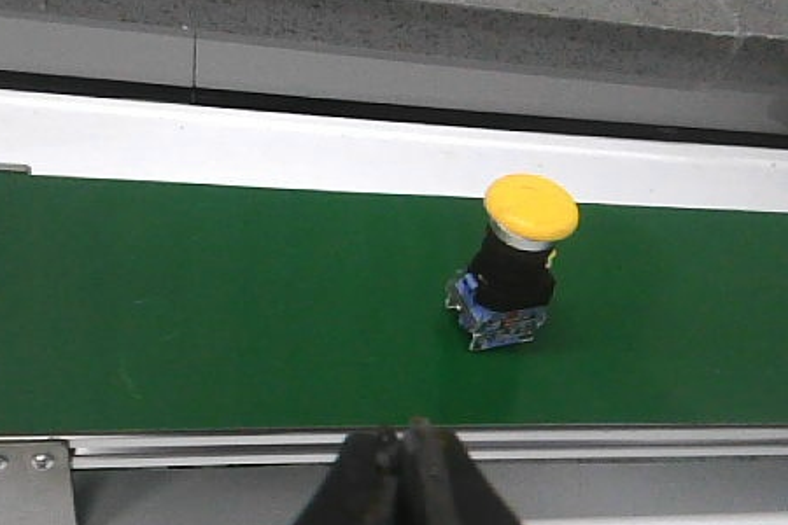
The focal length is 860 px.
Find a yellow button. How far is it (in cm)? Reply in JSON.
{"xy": [531, 207], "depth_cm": 33.5}
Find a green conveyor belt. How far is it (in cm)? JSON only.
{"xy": [18, 303], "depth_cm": 34.5}
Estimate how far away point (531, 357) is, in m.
0.374
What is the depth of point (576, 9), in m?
0.577
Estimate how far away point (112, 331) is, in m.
0.344
